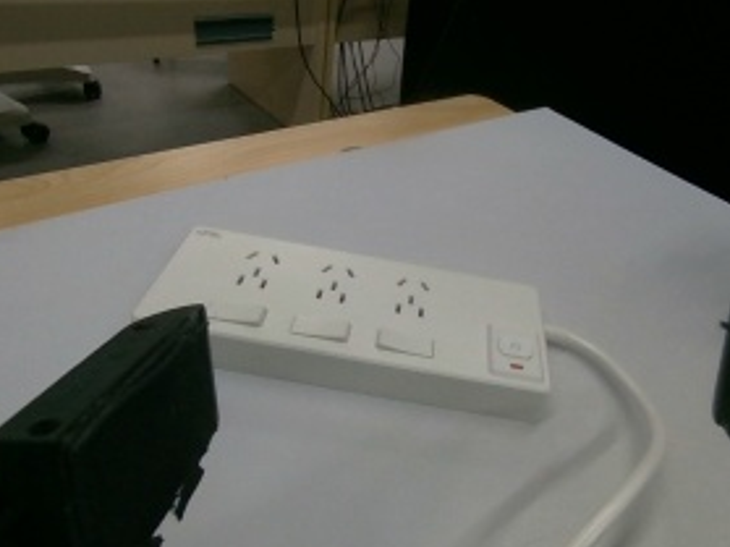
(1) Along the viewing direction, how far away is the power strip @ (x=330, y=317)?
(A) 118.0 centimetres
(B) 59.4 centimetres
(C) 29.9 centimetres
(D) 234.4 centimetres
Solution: (C)
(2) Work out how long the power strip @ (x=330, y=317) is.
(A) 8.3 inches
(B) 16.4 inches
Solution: (A)
